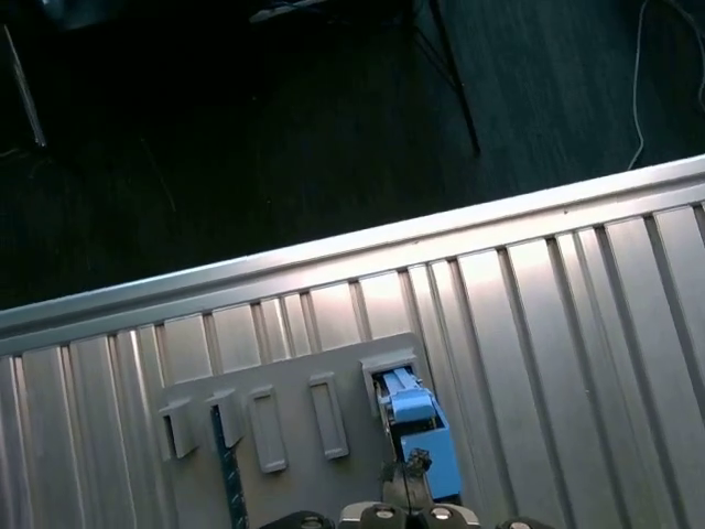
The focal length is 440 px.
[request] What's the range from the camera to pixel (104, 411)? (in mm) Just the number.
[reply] 335
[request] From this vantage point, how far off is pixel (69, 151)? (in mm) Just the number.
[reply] 1178
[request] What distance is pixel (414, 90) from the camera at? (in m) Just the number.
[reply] 1.168
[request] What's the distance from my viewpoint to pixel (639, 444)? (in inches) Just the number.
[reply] 12.8
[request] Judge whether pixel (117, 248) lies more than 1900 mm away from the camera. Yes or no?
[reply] no
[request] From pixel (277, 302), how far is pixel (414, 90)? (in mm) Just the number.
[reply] 996
